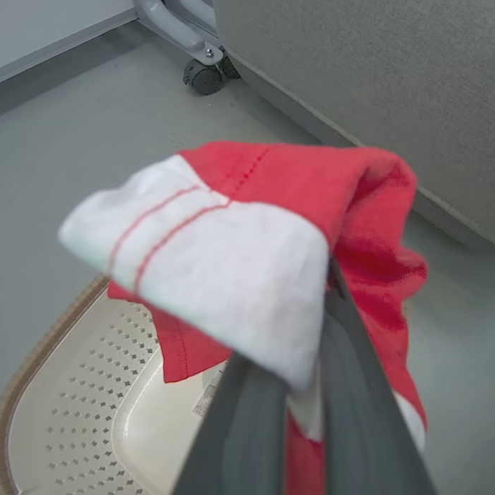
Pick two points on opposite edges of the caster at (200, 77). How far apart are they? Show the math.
Actual span ~ 6.8 cm
Edge pixels: (183, 72), (222, 85)
Apparent span = sqrt((222 - 183)**2 + (85 - 72)**2) = 41 px
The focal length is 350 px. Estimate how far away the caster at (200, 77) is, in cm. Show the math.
Depth = focal length * actual span / apparent span = 350 * 6.8 / 41 = 58.0 cm
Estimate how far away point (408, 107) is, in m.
0.343
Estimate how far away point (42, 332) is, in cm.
40.8
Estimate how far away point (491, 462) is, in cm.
36.5
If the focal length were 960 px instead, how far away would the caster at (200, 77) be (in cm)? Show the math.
Depth = focal length * actual span / apparent span = 960 * 6.8 / 41 = 159.2 cm
